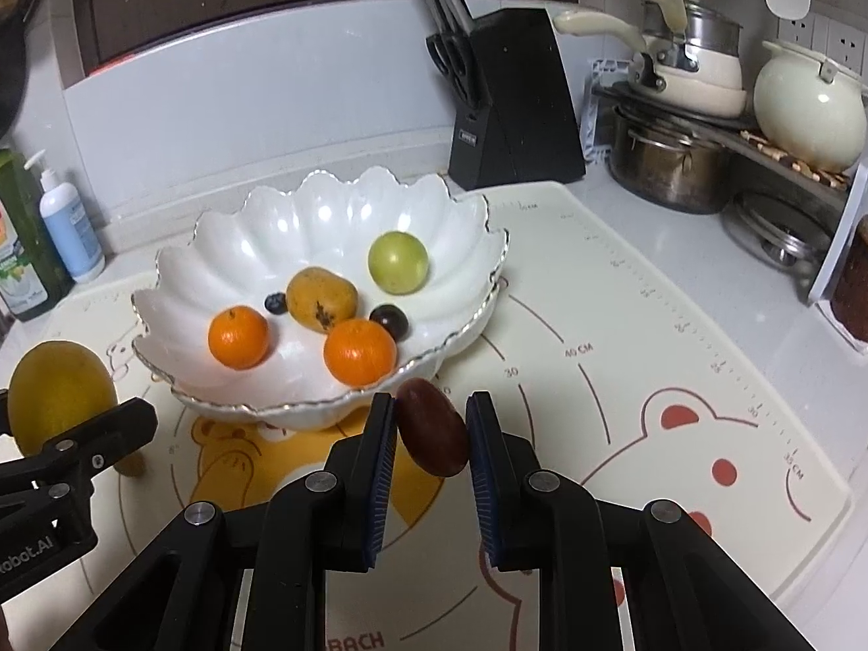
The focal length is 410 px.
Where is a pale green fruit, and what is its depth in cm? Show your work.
Pixel: (398, 261)
Edge pixels: (399, 231), (399, 295)
Size in pixels = 295 - 231 = 64 px
True size ~ 5.0 cm
Distance from the camera = focal length * true size / size in pixels = 410 * 5.0 / 64 = 32.0 cm
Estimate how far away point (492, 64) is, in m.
0.38
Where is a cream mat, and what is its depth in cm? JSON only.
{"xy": [654, 346], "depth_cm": 28.3}
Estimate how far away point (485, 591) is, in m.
0.16
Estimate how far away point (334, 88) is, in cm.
45.3
